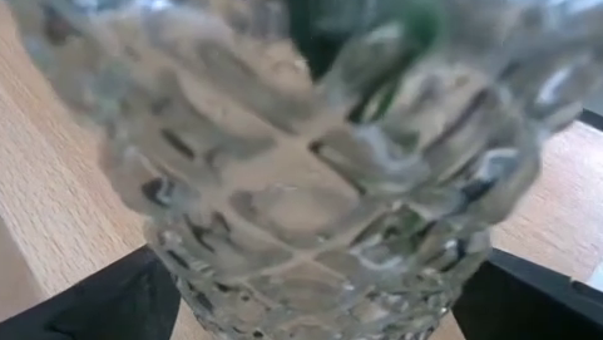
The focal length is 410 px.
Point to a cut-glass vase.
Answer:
(310, 240)

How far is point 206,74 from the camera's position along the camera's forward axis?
4.4cm

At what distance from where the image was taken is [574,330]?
6.5 cm

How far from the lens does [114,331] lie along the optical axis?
66 mm

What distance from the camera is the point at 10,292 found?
0.925 ft

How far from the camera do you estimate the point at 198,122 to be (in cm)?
4.8

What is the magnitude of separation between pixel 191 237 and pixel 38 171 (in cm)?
13.2

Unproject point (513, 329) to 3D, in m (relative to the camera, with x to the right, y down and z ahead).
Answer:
(0.040, 0.031, 0.078)

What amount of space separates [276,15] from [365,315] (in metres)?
0.057

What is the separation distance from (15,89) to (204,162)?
0.199 metres

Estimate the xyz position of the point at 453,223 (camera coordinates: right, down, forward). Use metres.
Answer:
(0.023, 0.008, 0.062)

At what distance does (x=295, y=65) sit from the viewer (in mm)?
43

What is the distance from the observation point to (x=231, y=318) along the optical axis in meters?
0.078

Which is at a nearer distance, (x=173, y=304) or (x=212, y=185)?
(x=212, y=185)

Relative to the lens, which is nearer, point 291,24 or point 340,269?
point 291,24

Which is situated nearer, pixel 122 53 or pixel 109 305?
pixel 122 53

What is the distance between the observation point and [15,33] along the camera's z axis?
229mm
